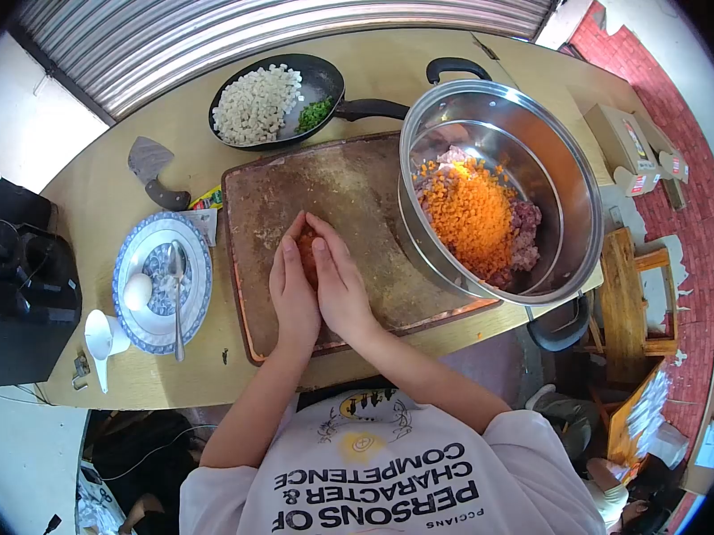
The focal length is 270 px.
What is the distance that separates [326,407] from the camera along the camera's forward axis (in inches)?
13.80

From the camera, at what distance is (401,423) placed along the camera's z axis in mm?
295

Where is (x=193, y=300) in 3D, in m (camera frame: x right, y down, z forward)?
(-0.241, 0.047, 0.350)

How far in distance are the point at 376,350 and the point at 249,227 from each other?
24.1 centimetres

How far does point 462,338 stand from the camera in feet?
1.174

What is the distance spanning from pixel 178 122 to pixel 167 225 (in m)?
0.257

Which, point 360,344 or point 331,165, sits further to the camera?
point 331,165

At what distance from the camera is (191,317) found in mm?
336

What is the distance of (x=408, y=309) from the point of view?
35.4 centimetres

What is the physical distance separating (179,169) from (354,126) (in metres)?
0.323

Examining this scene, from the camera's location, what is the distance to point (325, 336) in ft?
1.137

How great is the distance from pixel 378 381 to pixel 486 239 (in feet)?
0.809

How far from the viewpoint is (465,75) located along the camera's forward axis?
0.259 metres

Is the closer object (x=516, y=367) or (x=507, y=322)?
(x=507, y=322)

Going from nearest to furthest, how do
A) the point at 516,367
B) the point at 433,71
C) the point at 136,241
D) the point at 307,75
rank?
1. the point at 433,71
2. the point at 136,241
3. the point at 307,75
4. the point at 516,367

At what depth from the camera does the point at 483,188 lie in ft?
1.004

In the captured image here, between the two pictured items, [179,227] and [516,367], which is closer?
[179,227]

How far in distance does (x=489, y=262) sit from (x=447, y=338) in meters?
0.119

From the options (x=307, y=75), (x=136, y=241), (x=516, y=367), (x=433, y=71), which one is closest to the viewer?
(x=433, y=71)

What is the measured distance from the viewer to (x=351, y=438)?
9.78 inches

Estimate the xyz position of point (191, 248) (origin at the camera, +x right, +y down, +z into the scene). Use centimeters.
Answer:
(-24.8, -2.9, 35.7)

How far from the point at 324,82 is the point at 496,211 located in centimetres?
37.7

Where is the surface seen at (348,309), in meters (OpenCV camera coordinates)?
(-0.009, 0.042, 0.276)
